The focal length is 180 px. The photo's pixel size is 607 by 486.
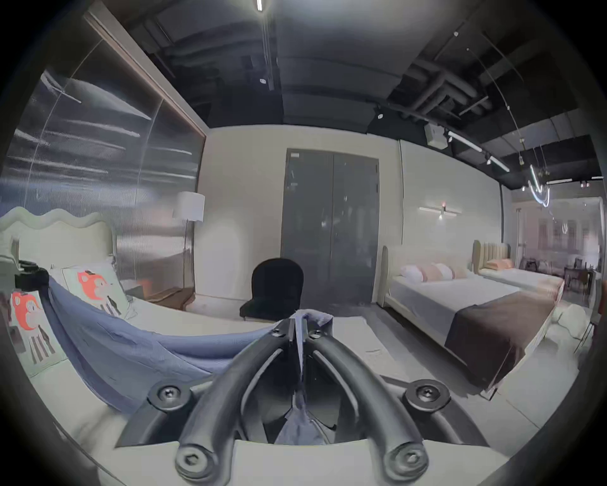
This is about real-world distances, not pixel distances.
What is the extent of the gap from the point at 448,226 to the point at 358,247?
1884mm

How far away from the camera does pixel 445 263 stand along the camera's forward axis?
7.629 feet

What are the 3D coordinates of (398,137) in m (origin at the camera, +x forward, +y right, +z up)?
(2.506, 1.668, 1.859)

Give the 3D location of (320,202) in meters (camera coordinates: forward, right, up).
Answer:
(2.499, 0.234, 0.591)

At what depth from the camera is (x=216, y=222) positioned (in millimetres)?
2389

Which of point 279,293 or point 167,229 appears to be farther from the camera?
point 167,229

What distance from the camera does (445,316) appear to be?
3.845 ft

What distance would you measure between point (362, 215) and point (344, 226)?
32.7 cm

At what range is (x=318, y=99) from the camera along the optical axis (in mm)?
1793

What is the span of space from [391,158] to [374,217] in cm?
108.2

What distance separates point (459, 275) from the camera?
2.041 metres

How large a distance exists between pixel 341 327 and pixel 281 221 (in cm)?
184.1

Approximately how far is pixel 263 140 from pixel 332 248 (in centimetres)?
193.2

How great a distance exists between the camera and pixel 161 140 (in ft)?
4.585

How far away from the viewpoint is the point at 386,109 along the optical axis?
96.88 inches

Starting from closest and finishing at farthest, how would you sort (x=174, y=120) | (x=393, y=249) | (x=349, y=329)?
(x=349, y=329)
(x=174, y=120)
(x=393, y=249)

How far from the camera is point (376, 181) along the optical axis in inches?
99.44

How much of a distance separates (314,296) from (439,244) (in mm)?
2382

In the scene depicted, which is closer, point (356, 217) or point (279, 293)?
point (279, 293)

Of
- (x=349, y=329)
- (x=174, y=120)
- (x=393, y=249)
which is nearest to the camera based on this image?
(x=349, y=329)

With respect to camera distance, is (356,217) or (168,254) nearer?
(168,254)

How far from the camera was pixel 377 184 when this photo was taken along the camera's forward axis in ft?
8.294

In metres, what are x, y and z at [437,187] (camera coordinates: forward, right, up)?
(2.550, 2.416, 1.012)
